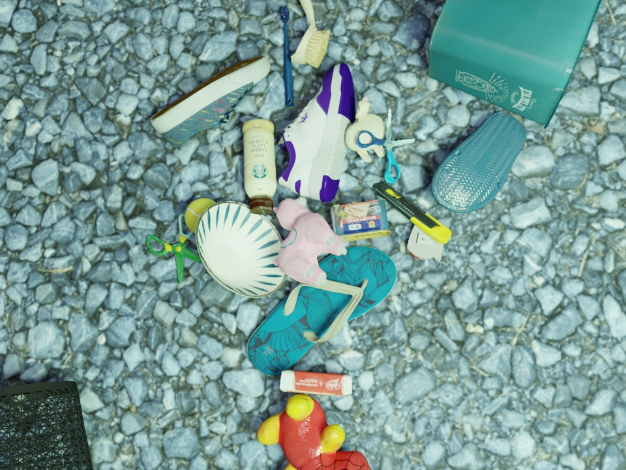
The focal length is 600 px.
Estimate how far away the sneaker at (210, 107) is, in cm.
107.2
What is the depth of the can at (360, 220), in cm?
101.7
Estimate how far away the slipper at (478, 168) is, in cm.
100.7
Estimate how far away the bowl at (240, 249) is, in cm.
100.7
